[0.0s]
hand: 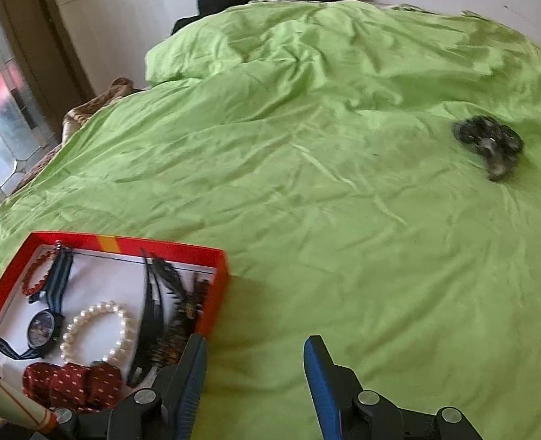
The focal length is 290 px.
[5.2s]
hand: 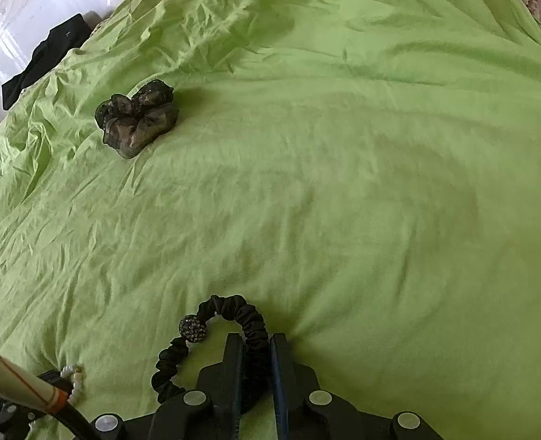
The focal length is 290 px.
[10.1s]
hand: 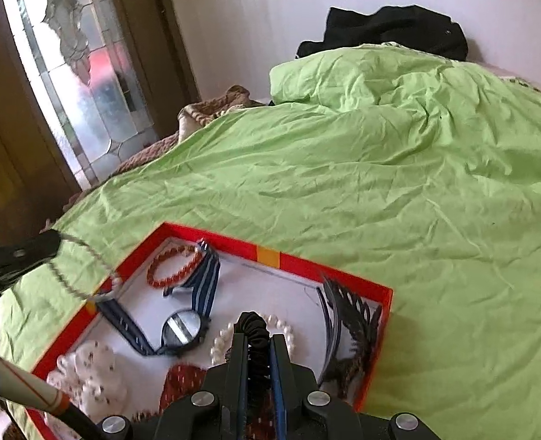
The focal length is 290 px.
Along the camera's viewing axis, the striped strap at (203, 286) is 25.1 cm out.
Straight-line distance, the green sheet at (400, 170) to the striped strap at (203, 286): 34.3 cm.
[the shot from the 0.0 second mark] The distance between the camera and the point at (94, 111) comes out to 57.7 cm.
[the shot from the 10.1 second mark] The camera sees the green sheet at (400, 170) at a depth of 41.6 cm.
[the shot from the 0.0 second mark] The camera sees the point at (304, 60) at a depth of 41.5 cm.
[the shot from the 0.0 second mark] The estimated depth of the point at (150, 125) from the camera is 42.6 cm.
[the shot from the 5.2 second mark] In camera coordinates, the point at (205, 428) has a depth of 6.2 cm.
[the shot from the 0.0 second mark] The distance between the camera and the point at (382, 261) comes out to 21.7 cm.
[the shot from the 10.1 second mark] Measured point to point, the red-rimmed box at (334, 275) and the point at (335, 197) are 15.4 cm apart.
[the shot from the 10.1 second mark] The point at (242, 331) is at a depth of 11.9 cm.
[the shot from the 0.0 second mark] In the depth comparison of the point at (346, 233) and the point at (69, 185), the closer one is the point at (346, 233).
